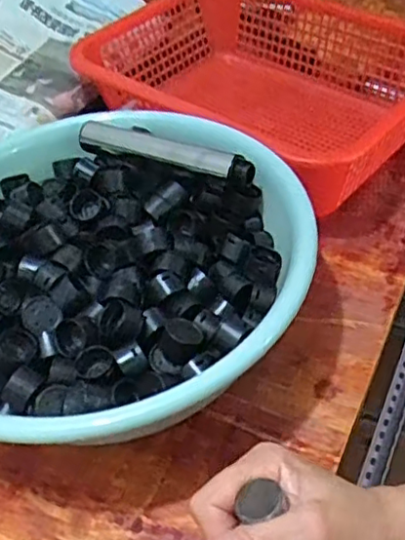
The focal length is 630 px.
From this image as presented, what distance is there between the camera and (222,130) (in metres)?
0.508

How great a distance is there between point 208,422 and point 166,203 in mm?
170

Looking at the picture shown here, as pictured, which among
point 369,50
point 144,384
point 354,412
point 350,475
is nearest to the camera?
point 144,384

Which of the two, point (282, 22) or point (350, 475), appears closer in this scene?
point (282, 22)

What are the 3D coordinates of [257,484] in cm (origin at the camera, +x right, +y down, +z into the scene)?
(2.8, 10.8, 31.5)

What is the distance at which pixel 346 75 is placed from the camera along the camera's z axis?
68.3 cm

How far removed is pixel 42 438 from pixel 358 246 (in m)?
0.318

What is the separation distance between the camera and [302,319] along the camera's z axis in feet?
1.628

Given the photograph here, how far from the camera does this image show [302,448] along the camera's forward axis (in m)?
0.422

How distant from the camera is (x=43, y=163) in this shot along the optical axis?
0.535 meters

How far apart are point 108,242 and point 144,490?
0.173 meters

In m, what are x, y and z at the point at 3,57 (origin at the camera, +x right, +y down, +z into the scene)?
(-0.206, -0.220, 0.674)

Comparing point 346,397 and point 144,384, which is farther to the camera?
point 346,397

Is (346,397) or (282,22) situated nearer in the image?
(346,397)

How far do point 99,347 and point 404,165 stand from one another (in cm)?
36.1

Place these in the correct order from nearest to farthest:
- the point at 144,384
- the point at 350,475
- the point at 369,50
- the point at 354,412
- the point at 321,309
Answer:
the point at 144,384
the point at 354,412
the point at 321,309
the point at 369,50
the point at 350,475

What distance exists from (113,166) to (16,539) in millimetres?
284

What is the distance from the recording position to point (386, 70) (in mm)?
648

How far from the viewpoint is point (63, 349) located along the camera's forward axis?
16.58 inches

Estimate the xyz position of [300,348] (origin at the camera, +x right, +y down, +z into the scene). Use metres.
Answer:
(0.074, 0.060, 0.476)

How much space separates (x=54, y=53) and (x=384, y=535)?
22.55 inches

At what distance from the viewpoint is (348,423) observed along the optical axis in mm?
430

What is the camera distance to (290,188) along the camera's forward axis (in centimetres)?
46.7
